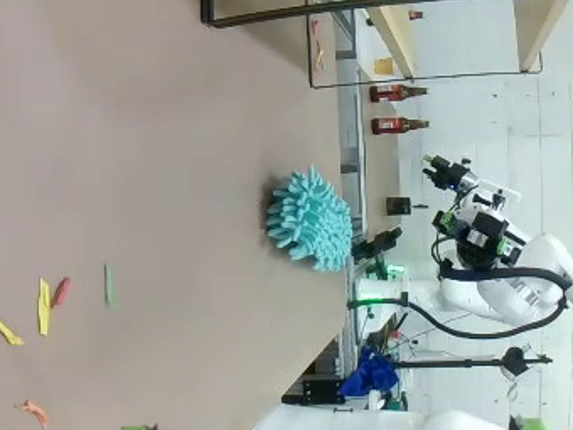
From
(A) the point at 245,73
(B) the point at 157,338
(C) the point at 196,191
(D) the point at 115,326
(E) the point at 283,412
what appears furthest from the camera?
(E) the point at 283,412

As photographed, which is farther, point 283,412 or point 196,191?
point 283,412

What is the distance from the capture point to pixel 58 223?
344 millimetres

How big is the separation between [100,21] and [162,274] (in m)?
0.193

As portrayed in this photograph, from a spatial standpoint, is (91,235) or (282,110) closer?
(91,235)

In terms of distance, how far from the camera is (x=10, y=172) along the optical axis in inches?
12.04

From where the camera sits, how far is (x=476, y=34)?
2.632 meters

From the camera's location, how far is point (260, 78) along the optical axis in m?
0.706

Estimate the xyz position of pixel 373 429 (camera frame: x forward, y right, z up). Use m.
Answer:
(0.946, 0.140, -0.347)

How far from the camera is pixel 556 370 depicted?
8.062ft

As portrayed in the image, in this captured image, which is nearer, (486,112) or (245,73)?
(245,73)

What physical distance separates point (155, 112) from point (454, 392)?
2466mm

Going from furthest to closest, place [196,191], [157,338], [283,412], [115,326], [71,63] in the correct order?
[283,412] → [196,191] → [157,338] → [115,326] → [71,63]

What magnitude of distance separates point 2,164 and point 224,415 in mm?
344

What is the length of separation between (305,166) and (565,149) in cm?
205.8

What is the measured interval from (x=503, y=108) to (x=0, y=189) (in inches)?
103.63

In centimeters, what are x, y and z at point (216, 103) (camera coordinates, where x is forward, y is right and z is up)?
(58.2, -6.8, 10.8)

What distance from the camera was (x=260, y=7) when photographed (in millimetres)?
725

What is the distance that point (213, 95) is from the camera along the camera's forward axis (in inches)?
22.52

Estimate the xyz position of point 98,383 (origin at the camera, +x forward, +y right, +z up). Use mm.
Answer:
(366, -120, -105)

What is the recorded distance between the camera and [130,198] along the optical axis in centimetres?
42.6

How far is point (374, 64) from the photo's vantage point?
82.13 inches

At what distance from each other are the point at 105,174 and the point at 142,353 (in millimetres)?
130
